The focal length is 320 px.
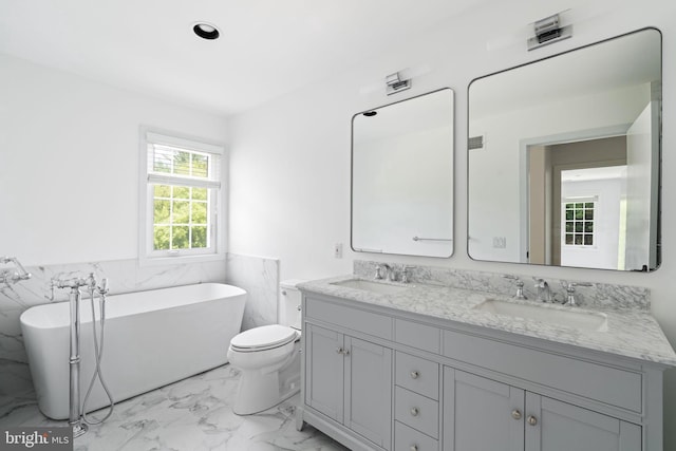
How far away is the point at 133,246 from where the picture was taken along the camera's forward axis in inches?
123

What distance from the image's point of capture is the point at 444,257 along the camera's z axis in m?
2.01

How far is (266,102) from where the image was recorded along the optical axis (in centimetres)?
331

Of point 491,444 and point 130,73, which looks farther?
point 130,73

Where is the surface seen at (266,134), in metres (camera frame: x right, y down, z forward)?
(-0.73, -0.93, 3.31)

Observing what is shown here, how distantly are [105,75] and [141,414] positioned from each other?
2.70 m

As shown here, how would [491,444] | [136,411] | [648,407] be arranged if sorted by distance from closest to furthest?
[648,407], [491,444], [136,411]

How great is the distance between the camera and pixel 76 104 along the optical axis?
109 inches

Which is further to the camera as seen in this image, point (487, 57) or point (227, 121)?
point (227, 121)

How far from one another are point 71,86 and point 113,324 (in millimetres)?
2045

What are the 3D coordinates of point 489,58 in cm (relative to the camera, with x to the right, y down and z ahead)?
(86, -95, 184)

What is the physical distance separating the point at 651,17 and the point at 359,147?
1627mm

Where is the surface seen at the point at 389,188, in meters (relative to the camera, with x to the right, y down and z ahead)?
(0.37, -0.26, 2.31)

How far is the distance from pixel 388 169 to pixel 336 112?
0.71m

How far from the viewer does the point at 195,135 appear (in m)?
3.56

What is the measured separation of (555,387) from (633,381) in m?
0.22

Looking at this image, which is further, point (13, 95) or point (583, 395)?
point (13, 95)

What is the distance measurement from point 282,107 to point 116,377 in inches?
102

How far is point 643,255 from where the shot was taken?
1.41m

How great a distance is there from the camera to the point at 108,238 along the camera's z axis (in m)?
2.97

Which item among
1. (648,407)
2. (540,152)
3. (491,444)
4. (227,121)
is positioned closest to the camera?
(648,407)

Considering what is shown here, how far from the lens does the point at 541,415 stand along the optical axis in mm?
1157

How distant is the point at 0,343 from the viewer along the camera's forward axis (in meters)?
2.42
